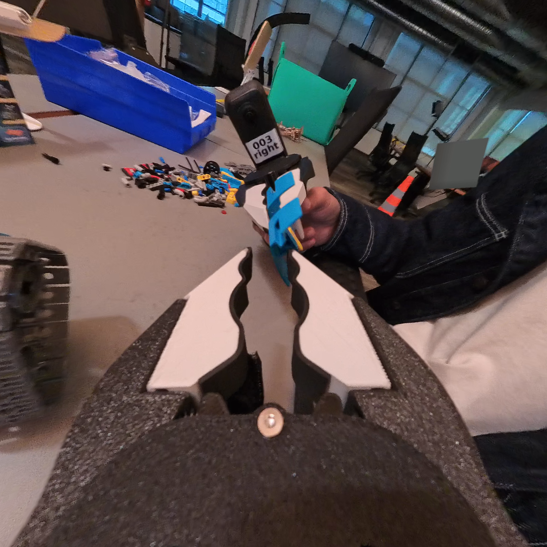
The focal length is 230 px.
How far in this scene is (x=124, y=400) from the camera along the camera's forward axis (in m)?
0.059

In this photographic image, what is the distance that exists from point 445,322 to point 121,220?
45.4cm

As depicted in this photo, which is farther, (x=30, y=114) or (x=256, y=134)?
(x=30, y=114)

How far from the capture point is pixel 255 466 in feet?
0.147

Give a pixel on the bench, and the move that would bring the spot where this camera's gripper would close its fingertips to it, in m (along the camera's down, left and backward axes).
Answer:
[124, 248], offset (-0.013, 0.168, -0.105)

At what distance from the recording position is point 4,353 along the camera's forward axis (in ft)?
0.295

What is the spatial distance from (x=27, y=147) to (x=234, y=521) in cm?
49.6

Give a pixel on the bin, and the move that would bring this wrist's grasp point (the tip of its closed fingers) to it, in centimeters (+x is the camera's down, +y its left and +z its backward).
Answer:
(118, 94), offset (-32.1, 29.0, -27.7)

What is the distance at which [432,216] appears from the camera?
0.374 metres

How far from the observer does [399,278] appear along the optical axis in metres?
0.382

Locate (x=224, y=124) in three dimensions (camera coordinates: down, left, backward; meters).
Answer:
(-0.536, 0.178, -0.826)

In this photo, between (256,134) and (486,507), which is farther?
(256,134)

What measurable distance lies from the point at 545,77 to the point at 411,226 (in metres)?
6.701

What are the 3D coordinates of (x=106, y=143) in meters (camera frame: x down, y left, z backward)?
(-0.236, 0.301, -0.415)

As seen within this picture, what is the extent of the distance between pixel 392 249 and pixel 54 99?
2.253 feet

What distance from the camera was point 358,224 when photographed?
1.114 ft

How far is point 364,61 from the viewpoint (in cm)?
474.8

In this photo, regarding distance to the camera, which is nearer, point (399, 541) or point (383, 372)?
point (399, 541)

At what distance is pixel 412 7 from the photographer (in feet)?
13.551
